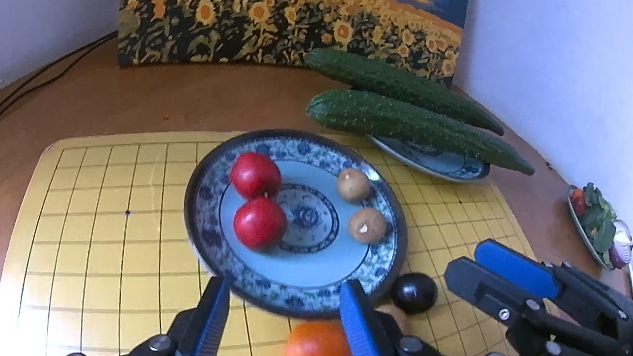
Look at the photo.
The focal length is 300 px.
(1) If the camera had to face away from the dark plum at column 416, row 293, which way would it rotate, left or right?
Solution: Left
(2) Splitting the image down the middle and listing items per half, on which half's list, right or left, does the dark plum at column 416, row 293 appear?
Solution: Right
